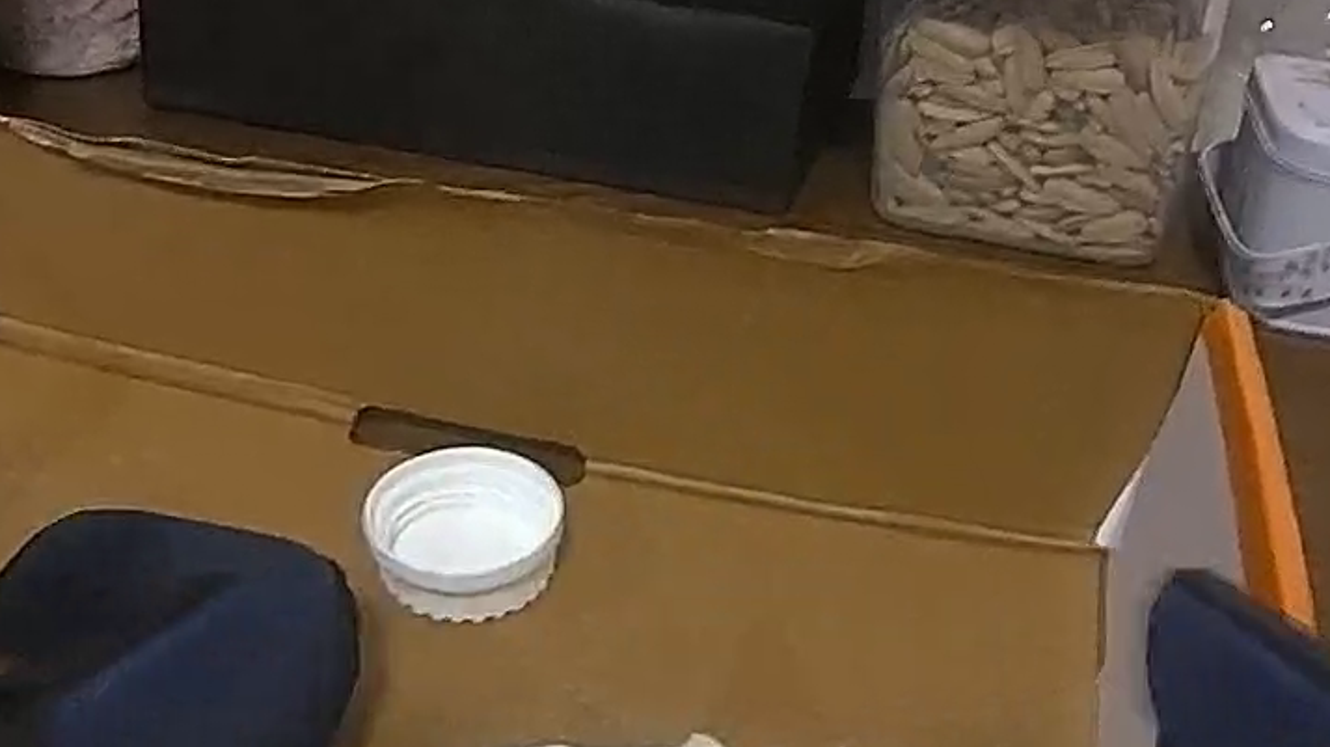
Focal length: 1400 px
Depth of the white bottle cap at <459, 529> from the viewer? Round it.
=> Around 11 in.
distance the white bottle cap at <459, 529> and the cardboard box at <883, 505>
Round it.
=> Around 4 in.
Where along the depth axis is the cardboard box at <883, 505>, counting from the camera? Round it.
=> Around 12 in.
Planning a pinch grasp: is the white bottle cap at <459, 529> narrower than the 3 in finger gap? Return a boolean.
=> True
